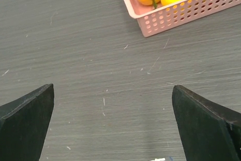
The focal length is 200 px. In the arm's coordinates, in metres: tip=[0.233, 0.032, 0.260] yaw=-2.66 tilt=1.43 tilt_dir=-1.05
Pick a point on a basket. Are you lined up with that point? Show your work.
Basket: pixel (196, 8)
Going straight down, the gripper lands at: (156, 145)
Offset right in the picture ≈ 0.116 m
Offset up in the picture ≈ 0.258 m
Picture right, in the arm's axes = (cos(yaw), sin(yaw)) = (cos(-2.66), sin(-2.66)) = (-0.886, -0.463)
Picture up, in the arm's axes = (-sin(yaw), cos(yaw)) = (0.463, -0.886)
Move = offset right × picture right + offset up × picture up = 0.116 × (-0.886, -0.463) + 0.258 × (0.463, -0.886) = (0.017, -0.282) m
Goal = tip + move = (0.233, 0.032) + (0.017, -0.282) = (0.250, -0.250) m
Length of the move = √(0.017² + (-0.282)²) = 0.283 m
Lined up (within 0.02 m)? 0.283 ≥ 0.02, so no
